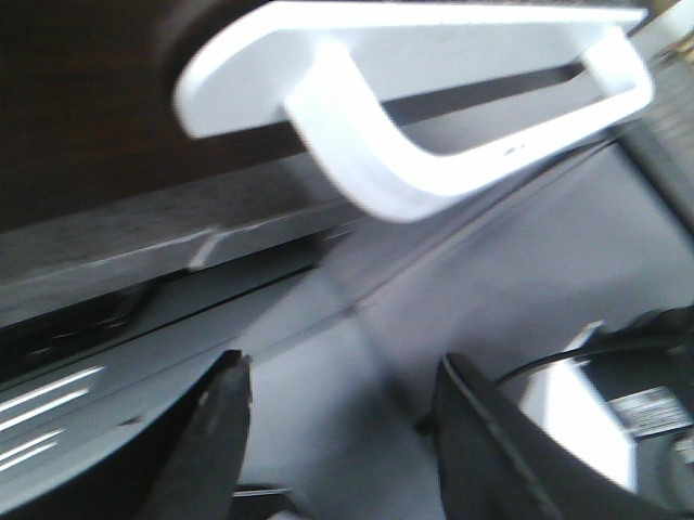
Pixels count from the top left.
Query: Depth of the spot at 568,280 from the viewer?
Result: It's about 808 mm away.
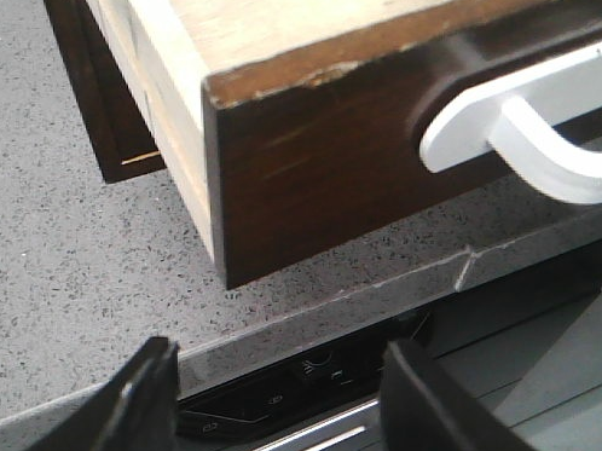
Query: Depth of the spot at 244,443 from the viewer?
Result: It's about 463 mm away.
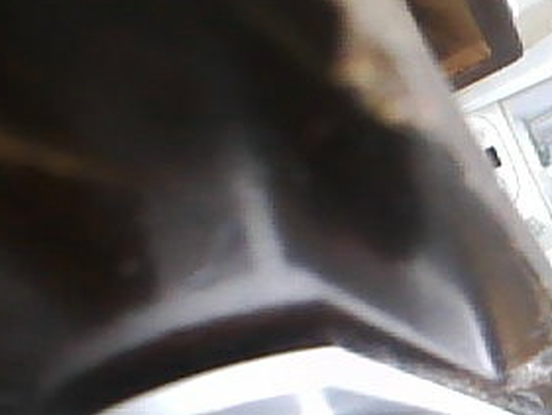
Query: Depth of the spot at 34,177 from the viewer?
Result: It's about 64 mm away.
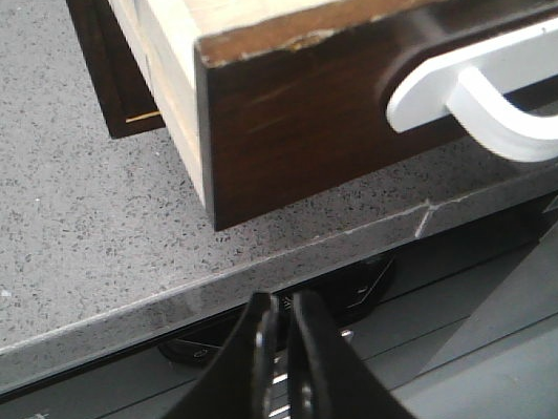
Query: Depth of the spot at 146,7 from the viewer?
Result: It's about 155 mm away.
